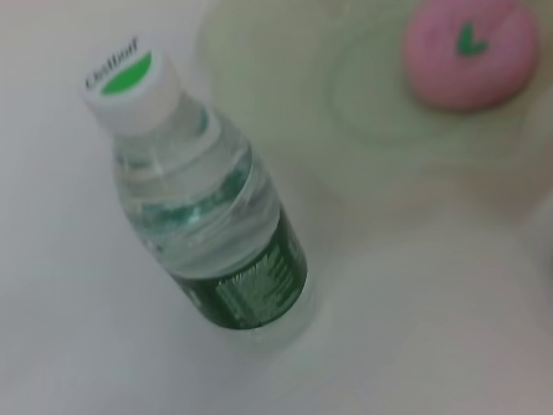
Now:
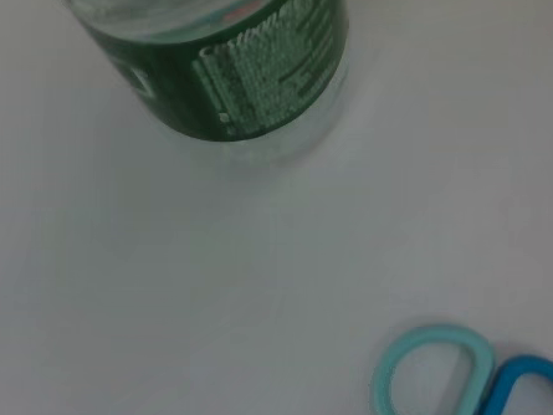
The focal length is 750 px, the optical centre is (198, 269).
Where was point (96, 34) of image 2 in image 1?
[172, 275]
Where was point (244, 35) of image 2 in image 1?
[239, 275]
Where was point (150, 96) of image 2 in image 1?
[199, 305]
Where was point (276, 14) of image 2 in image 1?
[254, 266]
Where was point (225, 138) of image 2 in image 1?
[240, 328]
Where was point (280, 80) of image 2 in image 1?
[263, 297]
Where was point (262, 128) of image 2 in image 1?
[260, 323]
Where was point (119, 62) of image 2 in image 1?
[183, 288]
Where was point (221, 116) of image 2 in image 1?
[235, 315]
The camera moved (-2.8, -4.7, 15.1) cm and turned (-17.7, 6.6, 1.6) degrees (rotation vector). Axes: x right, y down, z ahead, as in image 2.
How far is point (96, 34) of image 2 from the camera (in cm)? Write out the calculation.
Same point in image 1: (172, 275)
Lens distortion: small
With the camera's turn undone = (172, 275) rotated by (17.7, -6.6, -1.6) degrees = (78, 37)
Shift in x = 78 - 96 = -18 px
Pixels from centre = 78 - 198 = -120 px
Depth = (focal length * move right - pixels from centre * move ahead) / shift = (750 * (-2.8) - (-120) * 15.1) / (-18) = (-2100 - (-1812)) / (-18) = -288 / (-18) = 16.0 cm
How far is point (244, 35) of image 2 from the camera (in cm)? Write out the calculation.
Same point in image 1: (239, 275)
Lens distortion: small
With the camera's turn undone = (239, 275) rotated by (17.7, -6.6, -1.6) degrees = (148, 36)
Shift in x = 148 - 244 = -96 px
Pixels from centre = 148 - 198 = -50 px
Depth = (focal length * move right - pixels from centre * move ahead) / shift = (750 * (-2.8) - (-50) * 15.1) / (-96) = (-2100 - (-755)) / (-96) = -1345 / (-96) = 14.0 cm
